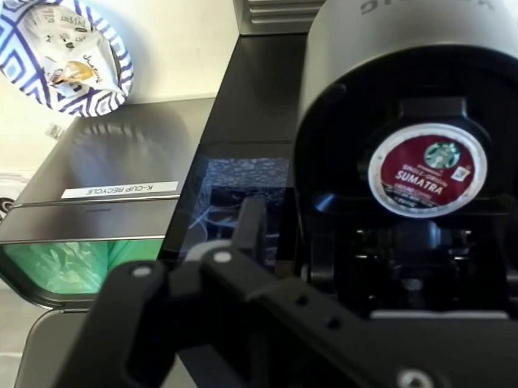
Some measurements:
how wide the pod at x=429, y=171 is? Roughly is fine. about 5 cm
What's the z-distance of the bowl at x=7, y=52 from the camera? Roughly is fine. about 49 cm
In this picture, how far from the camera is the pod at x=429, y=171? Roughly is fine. about 19 cm
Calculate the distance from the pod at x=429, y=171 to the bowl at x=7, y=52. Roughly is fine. about 49 cm
